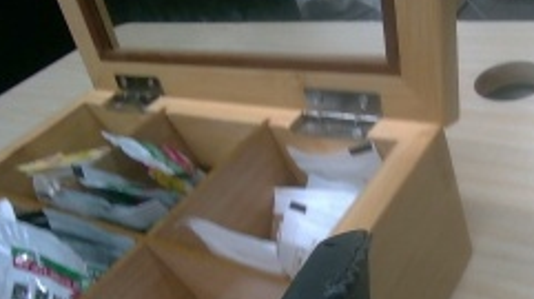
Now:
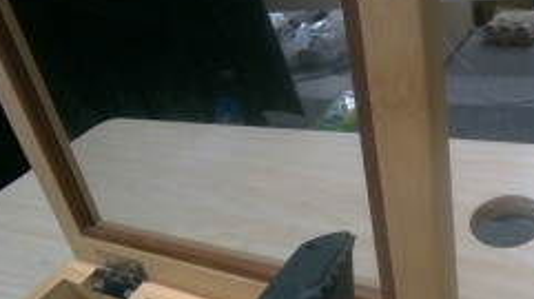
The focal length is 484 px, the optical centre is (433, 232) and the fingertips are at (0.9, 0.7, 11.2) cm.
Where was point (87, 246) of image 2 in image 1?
[106, 72]
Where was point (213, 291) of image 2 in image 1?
[227, 91]
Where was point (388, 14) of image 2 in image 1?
out of view
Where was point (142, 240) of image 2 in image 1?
[159, 54]
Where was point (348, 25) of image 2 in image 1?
out of view
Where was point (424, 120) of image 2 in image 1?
out of view
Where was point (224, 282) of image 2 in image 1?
[238, 78]
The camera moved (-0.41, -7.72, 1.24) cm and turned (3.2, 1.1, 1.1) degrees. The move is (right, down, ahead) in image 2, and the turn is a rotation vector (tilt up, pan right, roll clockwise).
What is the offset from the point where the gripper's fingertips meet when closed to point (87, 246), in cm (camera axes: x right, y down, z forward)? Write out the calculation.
Match in image 1: (106, 72)
Lens distortion: small
Corrected for the turn = (106, 72) rotated by (-3.2, -1.1, -1.1) degrees = (95, 106)
Parallax in y = 106 − 246 = -140 px
Pixels from centre = 106 − 232 = -126 px
Depth = (focal length × move down − pixels from centre × move ahead) / parallax = (484 × (-7.72) − (-126) × 1.24) / (-140) = (-3736.48 − (-156.24)) / (-140) = -3580.24 / (-140) = 25.6 cm
Right of the camera ≈ -18.5 cm
Down from the camera ≈ 0.8 cm
From the fingertips = (right, down, depth) − fingertips = (-18.5, 0.8, 25.6) − (0.9, 0.7, 11.2) = (-19.4, 0.1, 14.4) cm
Is that point where the fingertips would close? no
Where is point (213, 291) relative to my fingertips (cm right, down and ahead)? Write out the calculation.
Match in image 1: (227, 91)
Lens distortion: small
Corrected for the turn = (227, 91) rotated by (-3.2, -1.1, -1.1) degrees = (217, 123)
Parallax in y = 123 − 291 = -168 px
Pixels from centre = 123 − 232 = -109 px
Depth = (focal length × move down − pixels from centre × move ahead) / parallax = (484 × (-7.72) − (-109) × 1.24) / (-168) = (-3736.48 − (-135.16)) / (-168) = -3601.32 / (-168) = 21.4 cm
Right of the camera = (x − centre x) × depth / focal length = (213 − 433) × 21.4 / 484 = -9.7 cm
Down from the camera = (y − centre y) × depth / focal length = (291 − 232) × 21.4 / 484 = 2.6 cm
From the fingertips = (right, down, depth) − fingertips = (-9.7, 2.6, 21.4) − (0.9, 0.7, 11.2) = (-10.6, 1.9, 10.2) cm
Is that point where the fingertips would close? no
